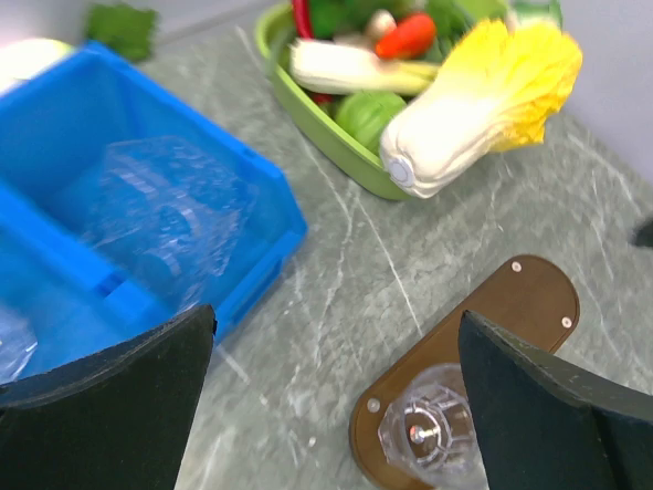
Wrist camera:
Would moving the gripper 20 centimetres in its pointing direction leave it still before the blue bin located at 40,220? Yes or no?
no
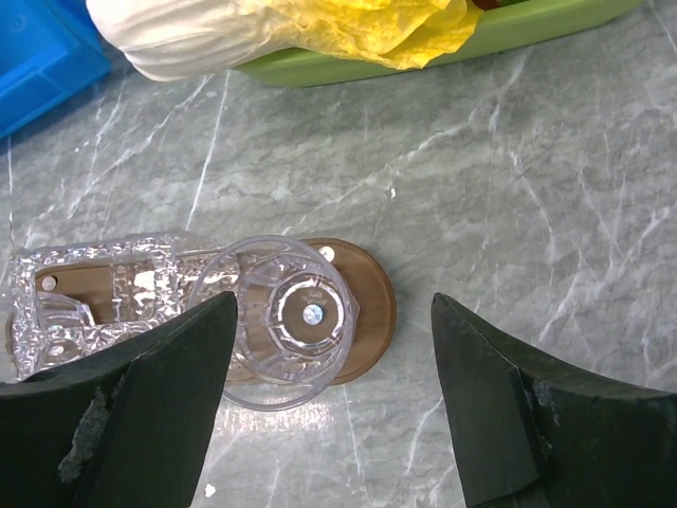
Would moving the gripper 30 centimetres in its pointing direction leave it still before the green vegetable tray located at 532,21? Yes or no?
no
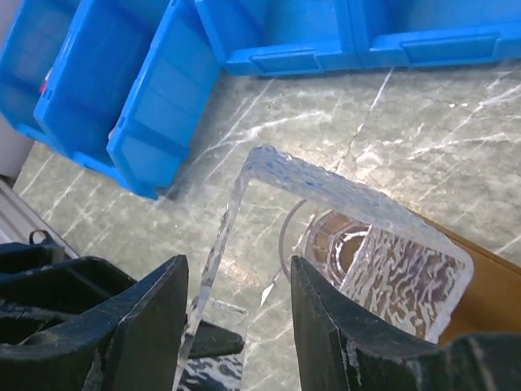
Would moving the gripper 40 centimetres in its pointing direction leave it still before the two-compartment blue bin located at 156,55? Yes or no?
no
